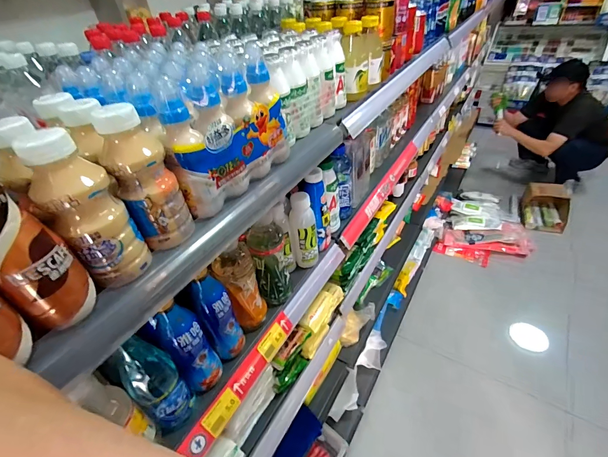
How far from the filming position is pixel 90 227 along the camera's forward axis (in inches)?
11.64

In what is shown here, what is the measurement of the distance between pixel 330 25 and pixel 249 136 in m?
0.420

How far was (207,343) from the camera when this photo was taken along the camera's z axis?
0.518 m

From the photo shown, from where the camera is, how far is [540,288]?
182.2cm

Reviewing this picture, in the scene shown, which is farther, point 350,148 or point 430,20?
point 430,20

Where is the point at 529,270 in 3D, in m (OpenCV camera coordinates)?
(1.299, 0.244, 1.844)

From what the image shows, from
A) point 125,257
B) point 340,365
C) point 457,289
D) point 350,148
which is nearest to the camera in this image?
point 125,257

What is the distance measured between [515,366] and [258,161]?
166.1 cm

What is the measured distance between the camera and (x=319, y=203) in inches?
27.44

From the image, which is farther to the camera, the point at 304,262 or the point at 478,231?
the point at 478,231

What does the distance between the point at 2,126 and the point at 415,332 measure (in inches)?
67.99

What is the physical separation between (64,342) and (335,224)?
61.1 centimetres

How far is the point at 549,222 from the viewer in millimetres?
2042

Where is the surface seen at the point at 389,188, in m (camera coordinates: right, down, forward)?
(0.265, -0.123, 0.991)

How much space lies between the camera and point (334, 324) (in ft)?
3.139

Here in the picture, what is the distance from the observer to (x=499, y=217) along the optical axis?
1.997 meters

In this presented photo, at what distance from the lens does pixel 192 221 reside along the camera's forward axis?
15.40 inches

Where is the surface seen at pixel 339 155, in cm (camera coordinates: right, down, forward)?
(8.5, -17.6, 76.8)

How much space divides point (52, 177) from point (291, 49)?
0.391 meters

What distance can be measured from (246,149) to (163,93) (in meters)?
0.124

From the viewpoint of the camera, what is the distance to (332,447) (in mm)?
1112

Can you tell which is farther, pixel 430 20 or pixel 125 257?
pixel 430 20

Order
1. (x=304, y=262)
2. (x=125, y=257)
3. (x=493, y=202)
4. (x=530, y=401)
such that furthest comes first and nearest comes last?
(x=493, y=202) > (x=530, y=401) > (x=304, y=262) > (x=125, y=257)
